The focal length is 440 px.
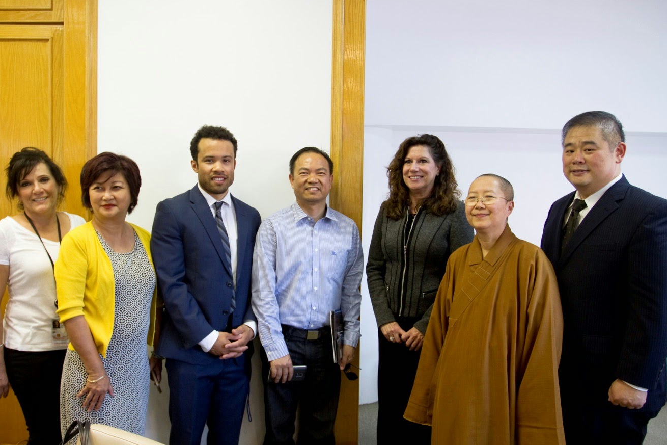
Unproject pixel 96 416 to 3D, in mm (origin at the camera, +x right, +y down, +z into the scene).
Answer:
(-886, 723, 1657)

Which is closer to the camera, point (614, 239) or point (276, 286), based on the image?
point (614, 239)

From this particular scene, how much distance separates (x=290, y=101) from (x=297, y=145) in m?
0.23

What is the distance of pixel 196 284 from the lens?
1953 mm

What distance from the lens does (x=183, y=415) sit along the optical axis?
1.95 m

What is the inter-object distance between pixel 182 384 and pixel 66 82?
1.64m

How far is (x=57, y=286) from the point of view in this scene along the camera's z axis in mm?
1593

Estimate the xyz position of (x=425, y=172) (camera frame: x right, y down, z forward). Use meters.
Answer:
(0.42, -0.23, 2.03)

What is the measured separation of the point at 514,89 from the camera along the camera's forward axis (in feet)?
11.6

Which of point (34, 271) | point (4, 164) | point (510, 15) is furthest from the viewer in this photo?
point (510, 15)

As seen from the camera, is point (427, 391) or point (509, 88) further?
point (509, 88)

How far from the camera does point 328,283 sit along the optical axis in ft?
6.93

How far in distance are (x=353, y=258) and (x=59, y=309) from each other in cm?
125

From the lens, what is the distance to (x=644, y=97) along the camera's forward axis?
11.7ft

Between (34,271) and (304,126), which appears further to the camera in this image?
(304,126)

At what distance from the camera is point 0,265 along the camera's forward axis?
180cm

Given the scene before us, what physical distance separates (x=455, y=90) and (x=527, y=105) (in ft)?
1.90

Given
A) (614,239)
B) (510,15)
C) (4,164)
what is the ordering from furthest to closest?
(510,15) → (4,164) → (614,239)

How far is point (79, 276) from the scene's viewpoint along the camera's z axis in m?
1.59

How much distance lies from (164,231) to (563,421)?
1.74 metres

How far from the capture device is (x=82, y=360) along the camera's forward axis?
5.39 ft

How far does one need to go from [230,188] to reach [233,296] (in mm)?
628

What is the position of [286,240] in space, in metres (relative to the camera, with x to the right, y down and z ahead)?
(-0.22, 0.09, 2.08)
